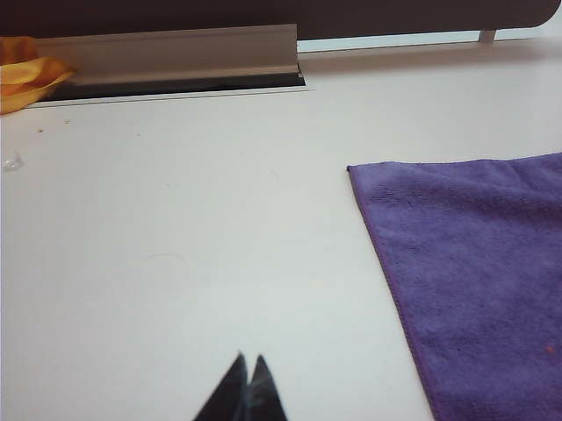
Question: How much lateral travel brings the tool tip in line with the cloth near 465,232? Give it in centimetres.
Answer: Probably 13.2 centimeters to the right.

Question: Tell me the distance between the camera and the cloth near 465,232. Give it in centimetres.
Answer: The camera is 28.0 centimeters from the cloth near 465,232.

